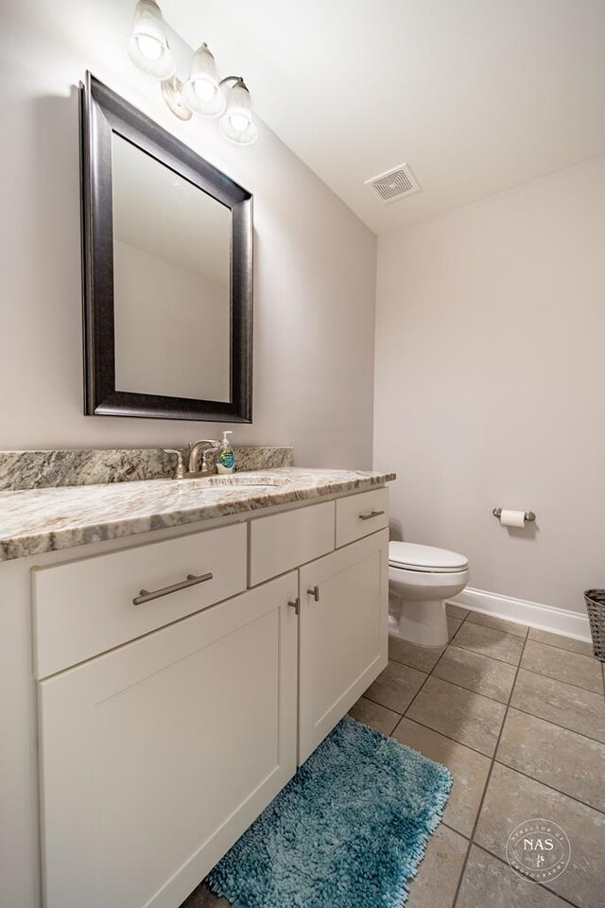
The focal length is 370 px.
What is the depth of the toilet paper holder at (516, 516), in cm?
200.0
